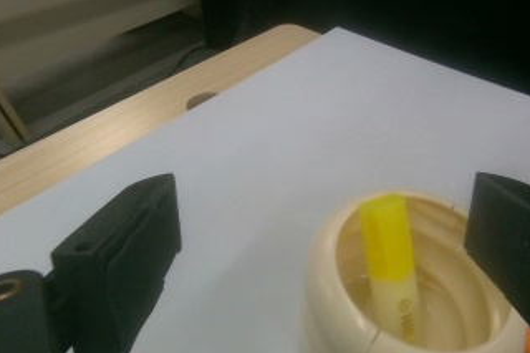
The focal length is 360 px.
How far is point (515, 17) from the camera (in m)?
0.61
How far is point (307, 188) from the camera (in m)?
0.32
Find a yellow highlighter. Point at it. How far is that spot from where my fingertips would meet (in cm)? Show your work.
Where the fingertips would meet: pixel (320, 189), depth ≈ 11.2 cm
Yellow highlighter: pixel (386, 261), depth ≈ 17.9 cm
Forward = object depth - fingertip depth = 17.9 - 11.2 = 6.7 cm
Right of the fingertips ≈ 3.9 cm
Down from the fingertips ≈ 4.0 cm
Distance = √(forward² + right² + down²) = √(6.7² + 3.9² + 4.0²) = 8.7 cm
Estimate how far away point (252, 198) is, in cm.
31.4
